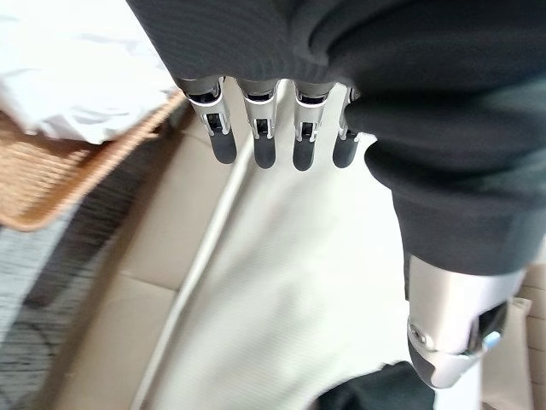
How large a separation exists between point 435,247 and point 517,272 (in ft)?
0.058

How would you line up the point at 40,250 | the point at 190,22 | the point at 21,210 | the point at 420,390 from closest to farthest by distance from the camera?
1. the point at 190,22
2. the point at 420,390
3. the point at 21,210
4. the point at 40,250

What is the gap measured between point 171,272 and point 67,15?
31.5 cm

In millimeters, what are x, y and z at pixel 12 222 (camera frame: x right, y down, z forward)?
(-262, 2, 261)

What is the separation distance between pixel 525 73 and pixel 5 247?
2.145ft

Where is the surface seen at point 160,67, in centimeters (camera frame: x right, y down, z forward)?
(-16.0, -20.8, 36.4)

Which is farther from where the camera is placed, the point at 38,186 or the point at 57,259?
the point at 57,259

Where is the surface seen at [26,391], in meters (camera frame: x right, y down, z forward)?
(-0.466, 0.317, 0.486)

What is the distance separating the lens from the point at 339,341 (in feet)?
0.977

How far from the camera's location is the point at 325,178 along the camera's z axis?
0.351 m

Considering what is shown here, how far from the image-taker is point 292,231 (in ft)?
1.082

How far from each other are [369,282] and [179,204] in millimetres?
267

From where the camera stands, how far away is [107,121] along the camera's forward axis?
1.108 feet

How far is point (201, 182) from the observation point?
1.229 ft

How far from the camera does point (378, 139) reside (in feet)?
0.222

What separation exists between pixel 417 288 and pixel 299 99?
0.340 ft

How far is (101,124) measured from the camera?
1.101 ft

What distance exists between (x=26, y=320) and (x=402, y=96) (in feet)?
2.212

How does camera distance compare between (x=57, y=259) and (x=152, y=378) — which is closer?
(x=152, y=378)

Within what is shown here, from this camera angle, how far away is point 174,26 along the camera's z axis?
0.065 meters

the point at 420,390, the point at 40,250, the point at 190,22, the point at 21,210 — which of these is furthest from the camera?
the point at 40,250

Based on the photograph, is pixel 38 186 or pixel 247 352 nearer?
pixel 247 352

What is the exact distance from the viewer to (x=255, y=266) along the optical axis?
0.324 metres
